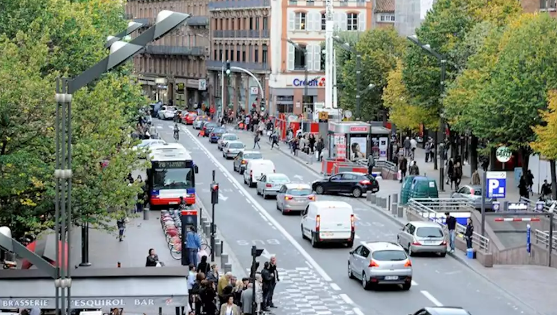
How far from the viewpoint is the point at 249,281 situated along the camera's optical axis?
38745 mm

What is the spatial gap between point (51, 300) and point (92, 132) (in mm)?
8686

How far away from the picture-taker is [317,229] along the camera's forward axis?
175ft

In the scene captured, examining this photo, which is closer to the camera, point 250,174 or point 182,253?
point 182,253

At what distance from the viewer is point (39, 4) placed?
5391cm

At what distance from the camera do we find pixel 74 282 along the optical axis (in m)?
31.0

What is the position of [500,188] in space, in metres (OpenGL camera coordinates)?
(8.87, -1.22, -55.52)

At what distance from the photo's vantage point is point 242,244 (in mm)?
55108

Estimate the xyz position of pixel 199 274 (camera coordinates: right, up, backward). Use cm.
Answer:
(-227, -335, -3994)

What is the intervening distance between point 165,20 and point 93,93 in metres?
19.1

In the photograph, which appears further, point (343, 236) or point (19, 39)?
point (343, 236)

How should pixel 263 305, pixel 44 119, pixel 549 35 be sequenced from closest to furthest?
pixel 44 119 → pixel 263 305 → pixel 549 35

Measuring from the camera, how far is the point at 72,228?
50.7 metres

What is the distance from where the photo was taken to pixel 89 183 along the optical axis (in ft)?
124

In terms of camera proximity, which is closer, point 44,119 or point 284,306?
point 44,119

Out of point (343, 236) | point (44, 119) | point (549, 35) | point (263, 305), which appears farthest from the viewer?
point (549, 35)

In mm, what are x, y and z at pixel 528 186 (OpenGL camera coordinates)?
(12428, -1440, -69103)

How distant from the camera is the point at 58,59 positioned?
170 ft

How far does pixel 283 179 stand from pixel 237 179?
33.3ft

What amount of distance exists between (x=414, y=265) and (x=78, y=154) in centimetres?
1754

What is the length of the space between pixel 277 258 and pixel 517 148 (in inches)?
893

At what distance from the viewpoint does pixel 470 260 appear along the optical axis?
51.1m

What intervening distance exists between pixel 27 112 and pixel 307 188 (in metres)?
30.7
